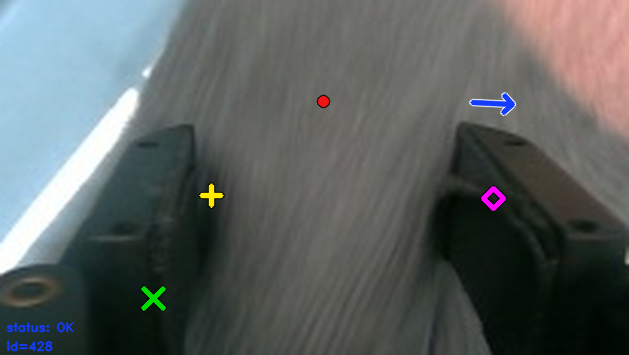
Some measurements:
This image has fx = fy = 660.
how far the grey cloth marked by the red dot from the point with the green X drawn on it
6.2 centimetres.
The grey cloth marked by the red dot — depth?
12.7 centimetres.
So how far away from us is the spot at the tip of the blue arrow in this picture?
13.3 centimetres.
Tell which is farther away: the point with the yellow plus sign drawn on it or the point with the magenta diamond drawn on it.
The point with the yellow plus sign drawn on it.
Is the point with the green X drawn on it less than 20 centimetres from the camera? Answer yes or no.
Yes.
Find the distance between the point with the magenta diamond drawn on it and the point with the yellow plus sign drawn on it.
5.4 centimetres.
